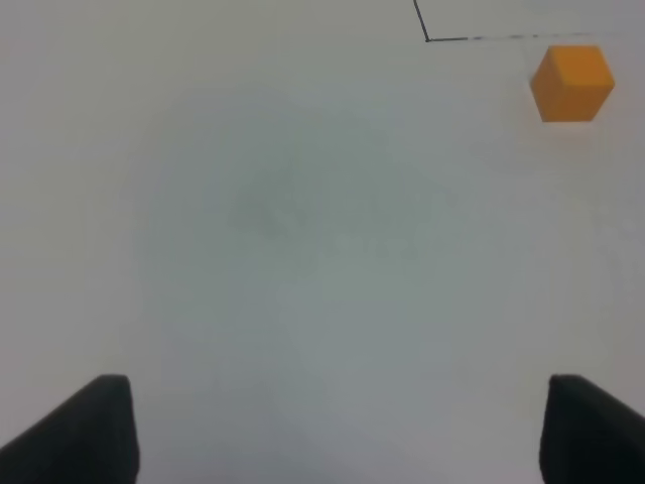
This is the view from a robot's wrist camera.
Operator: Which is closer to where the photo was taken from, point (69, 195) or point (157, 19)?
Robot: point (69, 195)
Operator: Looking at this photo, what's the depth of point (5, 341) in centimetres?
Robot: 34.3 centimetres
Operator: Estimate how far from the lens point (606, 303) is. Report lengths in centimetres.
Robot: 39.1 centimetres
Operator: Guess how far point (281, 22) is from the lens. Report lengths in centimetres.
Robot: 49.6 centimetres
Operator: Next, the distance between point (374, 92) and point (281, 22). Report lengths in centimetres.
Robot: 10.0 centimetres
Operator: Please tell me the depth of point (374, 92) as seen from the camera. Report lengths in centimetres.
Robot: 46.7 centimetres
